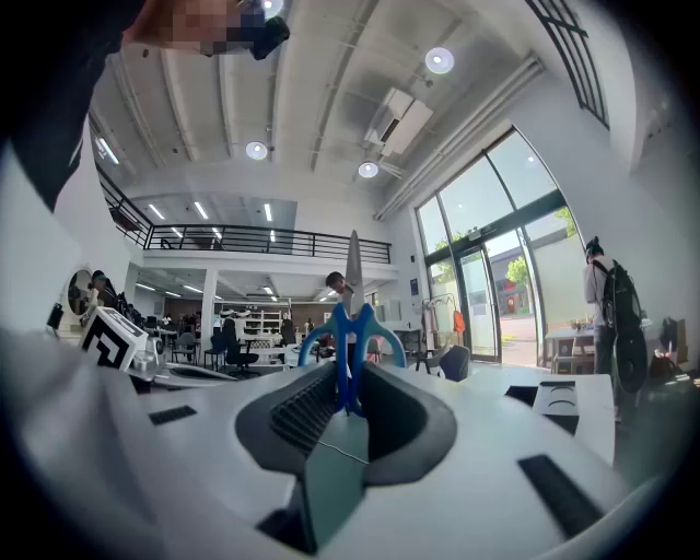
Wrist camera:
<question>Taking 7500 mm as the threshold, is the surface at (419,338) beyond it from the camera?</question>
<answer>no</answer>
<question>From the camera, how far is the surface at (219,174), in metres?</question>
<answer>Its depth is about 4.269 m.</answer>
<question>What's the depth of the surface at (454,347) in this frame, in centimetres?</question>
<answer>It's roughly 136.1 cm from the lens.</answer>
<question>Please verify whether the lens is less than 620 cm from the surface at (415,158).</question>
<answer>yes</answer>
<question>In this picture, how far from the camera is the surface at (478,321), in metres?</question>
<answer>About 3.006 m.</answer>
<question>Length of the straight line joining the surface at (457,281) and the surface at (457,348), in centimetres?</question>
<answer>roughly 271.8 cm</answer>
